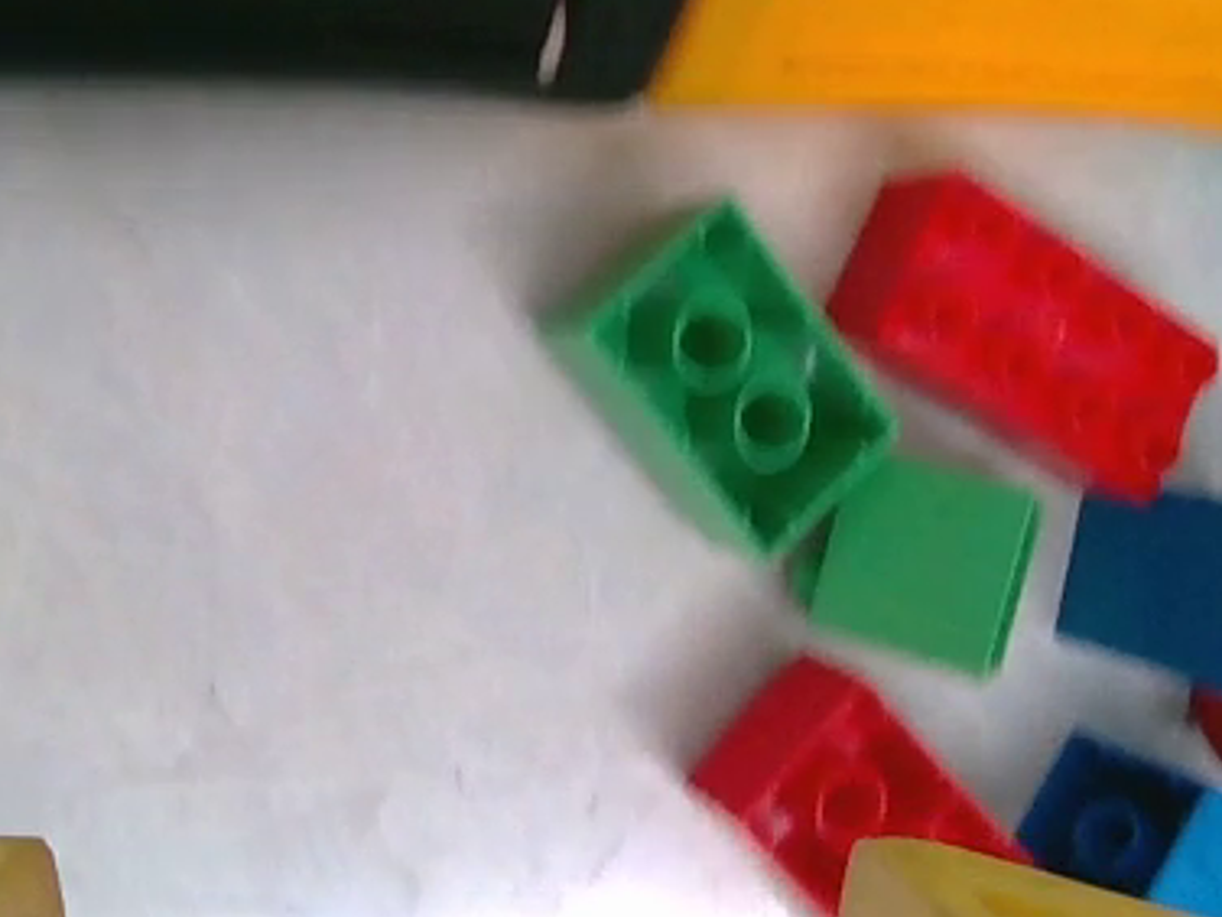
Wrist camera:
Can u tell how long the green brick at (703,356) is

Approximately 5.0 centimeters

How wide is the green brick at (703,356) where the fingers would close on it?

Approximately 3.5 centimeters

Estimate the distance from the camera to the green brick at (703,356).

Approximately 19.7 centimeters

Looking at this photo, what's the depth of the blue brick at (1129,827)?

Approximately 22.6 centimeters

